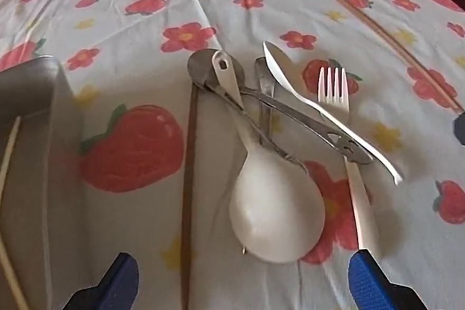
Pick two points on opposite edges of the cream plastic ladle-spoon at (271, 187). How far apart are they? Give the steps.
Physical size ≈ 4.8 cm
Opposite edges: (233, 187), (318, 189)
Size in the image = sqrt((318 - 233)^2 + (189 - 187)^2) = 85 px
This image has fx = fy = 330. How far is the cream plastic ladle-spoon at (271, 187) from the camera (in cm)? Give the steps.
Depth = focal length * physical size / size in the image = 330 * 4.8 / 85 = 18.6 cm
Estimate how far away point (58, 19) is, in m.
0.340
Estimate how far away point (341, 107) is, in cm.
23.9
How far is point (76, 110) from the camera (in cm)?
22.5
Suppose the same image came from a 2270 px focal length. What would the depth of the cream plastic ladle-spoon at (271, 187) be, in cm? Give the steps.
Depth = focal length * physical size / size in the image = 2270 * 4.8 / 85 = 128.2 cm
